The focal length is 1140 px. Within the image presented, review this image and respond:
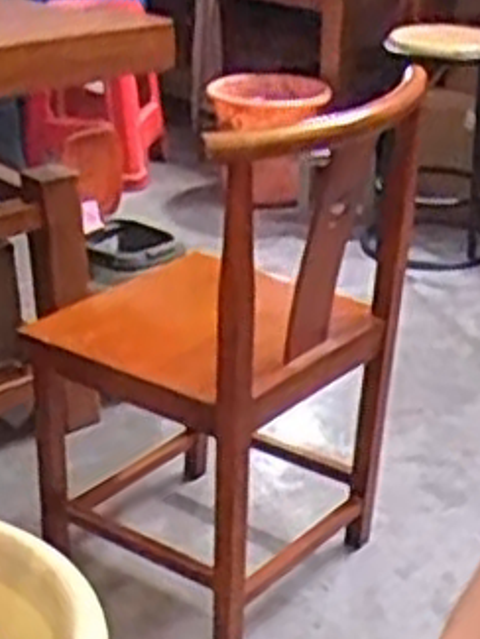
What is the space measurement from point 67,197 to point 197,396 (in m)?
0.60

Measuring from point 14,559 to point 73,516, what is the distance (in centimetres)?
136.4

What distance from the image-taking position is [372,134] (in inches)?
56.21

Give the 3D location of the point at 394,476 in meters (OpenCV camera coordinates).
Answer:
(0.288, 0.292, 2.087)

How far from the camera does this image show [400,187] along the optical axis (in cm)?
156.1

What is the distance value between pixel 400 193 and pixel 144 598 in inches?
28.89

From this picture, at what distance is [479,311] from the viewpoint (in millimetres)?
2729

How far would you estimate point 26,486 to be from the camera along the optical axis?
200.9cm

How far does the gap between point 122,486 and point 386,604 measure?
1.610ft

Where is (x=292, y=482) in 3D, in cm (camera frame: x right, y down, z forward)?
(9.8, 30.5, 210.3)

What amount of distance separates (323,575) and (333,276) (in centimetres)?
51.9

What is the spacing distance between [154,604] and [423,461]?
2.093 feet

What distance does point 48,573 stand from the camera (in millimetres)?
467

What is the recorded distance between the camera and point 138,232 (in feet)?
7.88

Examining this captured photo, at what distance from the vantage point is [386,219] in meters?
1.62

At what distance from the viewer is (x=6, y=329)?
2169 millimetres

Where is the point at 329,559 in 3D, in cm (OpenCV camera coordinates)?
(14.4, 38.6, 179.6)

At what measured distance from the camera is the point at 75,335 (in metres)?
1.66
